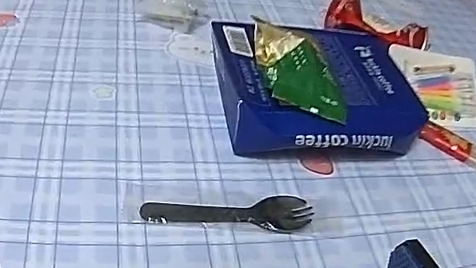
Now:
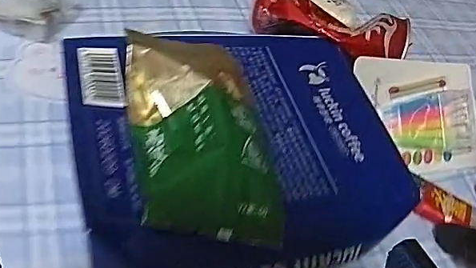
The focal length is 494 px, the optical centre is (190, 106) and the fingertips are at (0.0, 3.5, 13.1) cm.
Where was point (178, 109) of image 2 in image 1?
[286, 55]
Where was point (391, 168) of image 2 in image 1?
[410, 99]
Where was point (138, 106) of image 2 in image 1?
[261, 56]
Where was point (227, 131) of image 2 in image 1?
[314, 62]
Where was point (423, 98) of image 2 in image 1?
[438, 77]
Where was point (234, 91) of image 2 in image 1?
[316, 48]
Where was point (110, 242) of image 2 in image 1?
[253, 109]
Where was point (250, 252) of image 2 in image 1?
[327, 123]
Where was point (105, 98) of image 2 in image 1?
[241, 51]
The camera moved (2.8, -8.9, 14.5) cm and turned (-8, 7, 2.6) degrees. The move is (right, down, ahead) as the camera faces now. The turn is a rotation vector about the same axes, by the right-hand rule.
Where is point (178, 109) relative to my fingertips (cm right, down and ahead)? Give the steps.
Match in image 1: (286, 55)
Lens distortion: small
Without the rotation = (286, 55) rotated by (8, -7, -2.6) degrees = (222, -18)
Parallax in y = -18 - 109 = -127 px
Pixels from centre = -18 - 106 = -124 px
Depth = (focal length · move down - pixels from centre · move ahead) / parallax = (494 · (-8.9) - (-124) · 14.5) / (-127) = (-4396.6 - (-1798)) / (-127) = -2598.6 / (-127) = 20.5 cm
Right of the camera = (x - centre x) · depth / focal length = (178 - 190) · 20.5 / 494 = -0.5 cm
Down from the camera = (y - centre y) · depth / focal length = (109 - 106) · 20.5 / 494 = 0.1 cm
From the fingertips = (right, down, depth) - fingertips = (-0.5, 0.1, 20.5) - (0.0, 3.5, 13.1) = (-0.5, -3.4, 7.4) cm
Between the fingers? no
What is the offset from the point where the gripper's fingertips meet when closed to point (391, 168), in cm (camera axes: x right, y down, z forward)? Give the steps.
Match in image 1: (410, 99)
Lens distortion: noticeable, but triangulation still works here
Without the rotation = (410, 99) rotated by (8, -7, -2.6) degrees = (341, 23)
Parallax in y = 23 - 168 = -145 px
Pixels from centre = 23 - 106 = -83 px
Depth = (focal length · move down - pixels from centre · move ahead) / parallax = (494 · (-8.9) - (-83) · 14.5) / (-145) = (-4396.6 - (-1203.5)) / (-145) = -3193.1 / (-145) = 22.0 cm
Right of the camera ≈ 9.6 cm
Down from the camera ≈ 3.0 cm
From the fingertips = (right, down, depth) - fingertips = (9.6, 3.0, 22.0) - (0.0, 3.5, 13.1) = (9.6, -0.5, 8.9) cm
Between the fingers? no
